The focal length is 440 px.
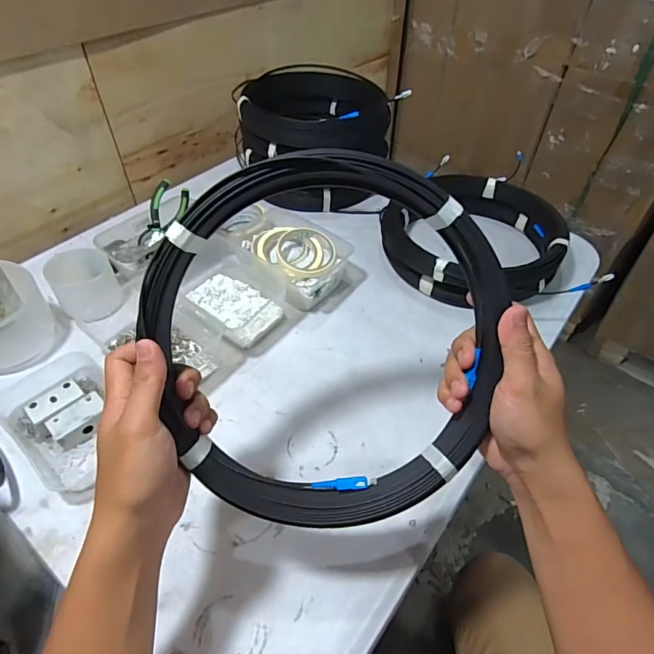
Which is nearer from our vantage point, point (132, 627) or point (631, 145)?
point (132, 627)

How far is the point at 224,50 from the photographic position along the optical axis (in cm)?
95.9

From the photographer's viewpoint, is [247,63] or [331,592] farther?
[247,63]

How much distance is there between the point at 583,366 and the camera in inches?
58.69

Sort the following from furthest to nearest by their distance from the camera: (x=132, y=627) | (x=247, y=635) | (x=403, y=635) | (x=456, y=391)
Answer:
(x=403, y=635) > (x=247, y=635) > (x=456, y=391) > (x=132, y=627)

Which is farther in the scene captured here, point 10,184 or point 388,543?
point 10,184

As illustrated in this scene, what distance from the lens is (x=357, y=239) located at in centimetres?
77.8

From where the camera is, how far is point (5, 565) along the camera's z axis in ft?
1.376

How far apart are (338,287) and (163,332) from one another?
40.3cm

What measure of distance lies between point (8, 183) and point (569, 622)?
971mm

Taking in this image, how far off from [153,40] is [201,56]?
11.3cm

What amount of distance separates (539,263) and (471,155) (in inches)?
35.60

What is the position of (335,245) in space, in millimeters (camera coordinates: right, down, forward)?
(13, -124, 672)

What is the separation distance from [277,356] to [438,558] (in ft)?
2.634

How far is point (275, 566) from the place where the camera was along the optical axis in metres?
0.432

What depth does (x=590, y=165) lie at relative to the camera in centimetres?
119.8

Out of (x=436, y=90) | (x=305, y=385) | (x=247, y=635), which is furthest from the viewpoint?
(x=436, y=90)

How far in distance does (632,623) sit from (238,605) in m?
0.314

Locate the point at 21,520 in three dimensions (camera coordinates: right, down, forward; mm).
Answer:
(-320, 202, 462)

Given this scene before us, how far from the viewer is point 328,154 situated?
0.302 m

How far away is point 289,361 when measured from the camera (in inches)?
23.97

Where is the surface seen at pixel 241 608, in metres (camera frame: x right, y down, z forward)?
(-0.080, 0.261, 0.410)

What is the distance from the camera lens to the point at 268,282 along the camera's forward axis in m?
0.662
